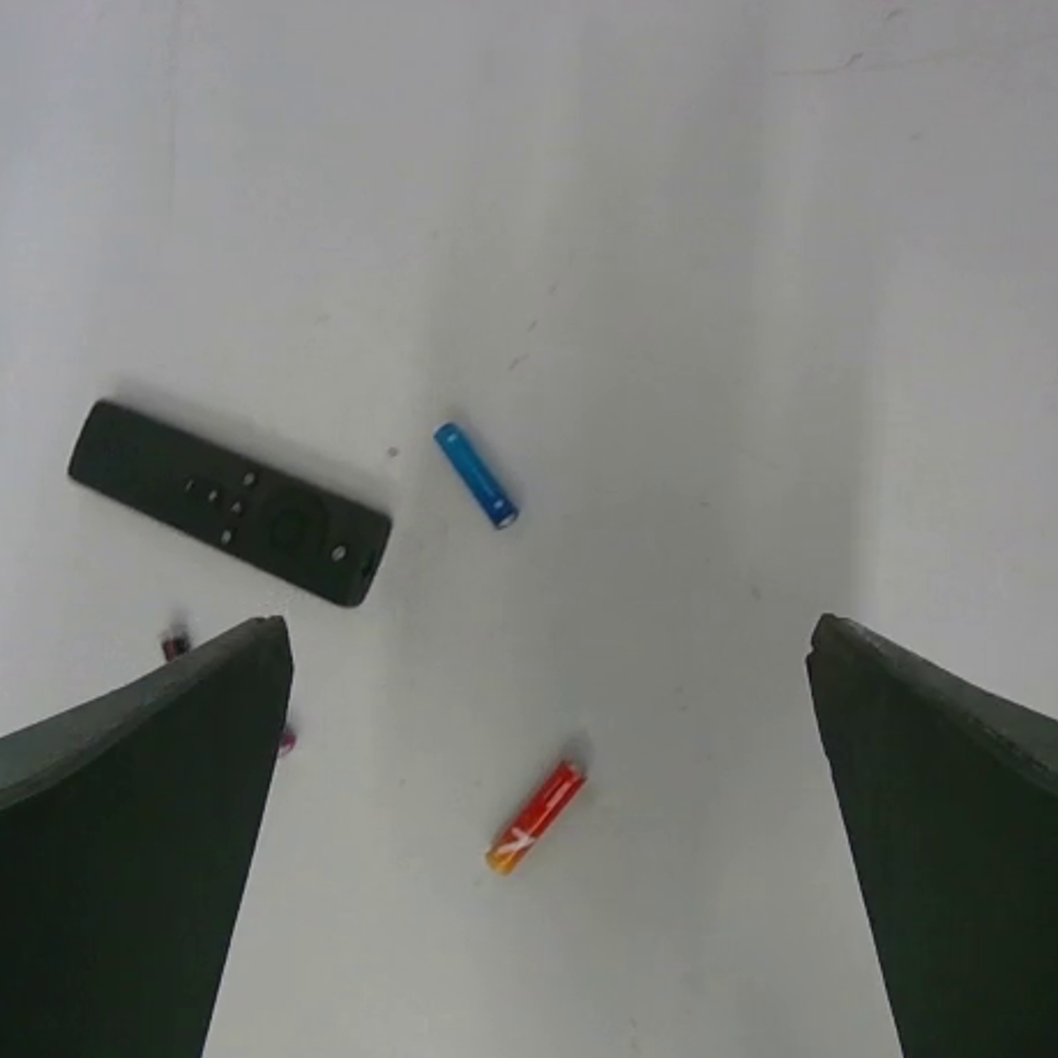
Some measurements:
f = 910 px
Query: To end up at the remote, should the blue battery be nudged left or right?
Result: left
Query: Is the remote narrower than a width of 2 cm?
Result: no
